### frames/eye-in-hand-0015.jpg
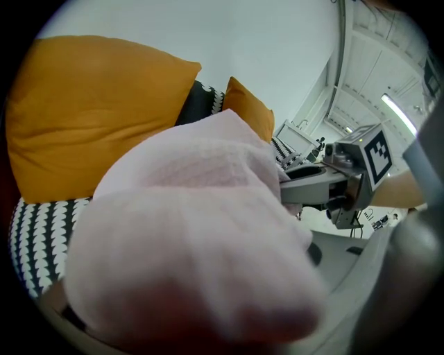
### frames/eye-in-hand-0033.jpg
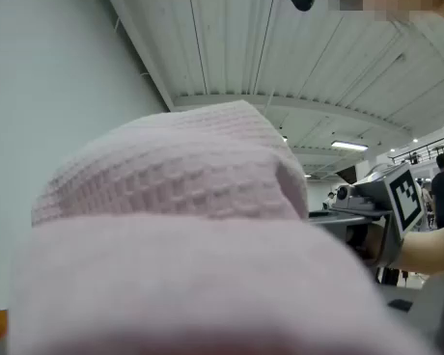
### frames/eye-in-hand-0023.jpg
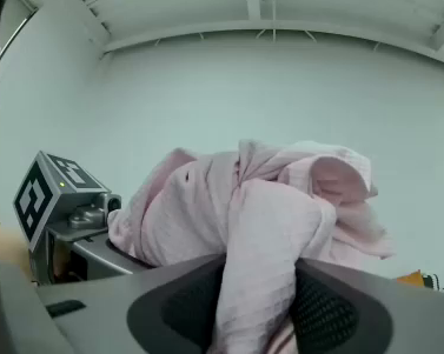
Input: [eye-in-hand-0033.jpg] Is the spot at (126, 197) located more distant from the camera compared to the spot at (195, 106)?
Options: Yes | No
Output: No
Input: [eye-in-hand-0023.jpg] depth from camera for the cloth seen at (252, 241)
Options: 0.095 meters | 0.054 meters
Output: 0.095 meters
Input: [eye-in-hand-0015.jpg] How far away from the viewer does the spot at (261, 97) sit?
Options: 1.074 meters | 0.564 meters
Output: 0.564 meters
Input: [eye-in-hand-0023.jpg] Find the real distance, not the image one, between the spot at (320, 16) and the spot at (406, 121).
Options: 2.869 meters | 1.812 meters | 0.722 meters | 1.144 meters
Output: 1.144 meters
